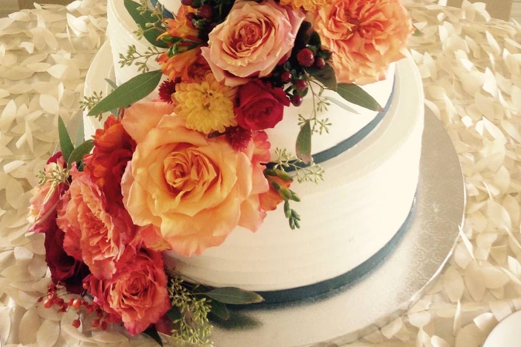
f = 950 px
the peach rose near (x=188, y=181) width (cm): 10.5
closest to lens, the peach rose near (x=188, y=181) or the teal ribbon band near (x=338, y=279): peach rose
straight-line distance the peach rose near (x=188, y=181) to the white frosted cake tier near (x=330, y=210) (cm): 11.8
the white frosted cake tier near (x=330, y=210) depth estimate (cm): 65.8
